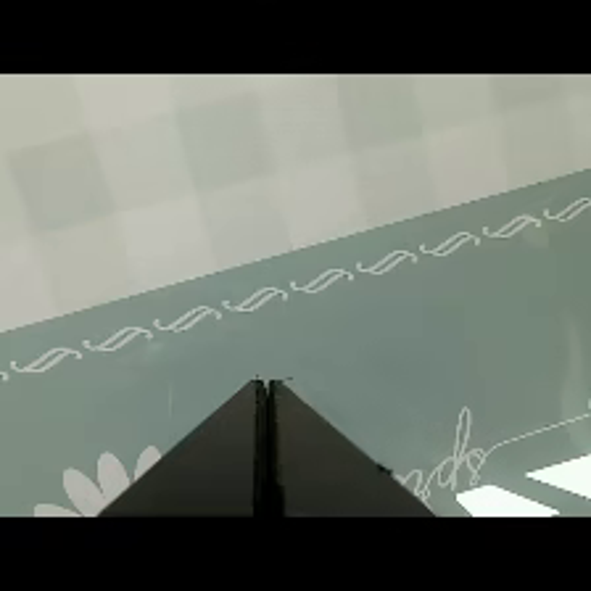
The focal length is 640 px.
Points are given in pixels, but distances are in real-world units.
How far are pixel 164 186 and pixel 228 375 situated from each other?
0.321ft

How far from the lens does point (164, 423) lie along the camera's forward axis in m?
0.32

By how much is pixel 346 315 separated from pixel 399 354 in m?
0.04

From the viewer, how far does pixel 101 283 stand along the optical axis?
0.987 feet

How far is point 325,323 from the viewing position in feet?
1.06

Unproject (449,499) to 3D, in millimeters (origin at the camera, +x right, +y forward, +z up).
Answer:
(95, 346, -106)

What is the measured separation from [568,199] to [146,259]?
0.22m

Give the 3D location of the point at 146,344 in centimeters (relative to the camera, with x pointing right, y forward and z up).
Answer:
(-6.3, 30.9, -1.9)

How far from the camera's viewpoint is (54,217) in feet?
0.96

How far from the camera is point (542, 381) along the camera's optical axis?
34.6cm

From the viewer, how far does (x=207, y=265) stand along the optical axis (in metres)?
0.31

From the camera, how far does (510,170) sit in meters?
0.33

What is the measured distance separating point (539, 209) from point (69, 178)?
0.776ft

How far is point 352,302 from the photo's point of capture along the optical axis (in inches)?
12.70

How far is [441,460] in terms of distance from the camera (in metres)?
0.34

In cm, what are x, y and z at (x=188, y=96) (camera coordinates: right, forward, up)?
(-4.0, 29.5, 9.8)

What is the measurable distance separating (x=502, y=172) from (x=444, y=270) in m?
0.06

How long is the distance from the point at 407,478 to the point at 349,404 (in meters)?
0.05
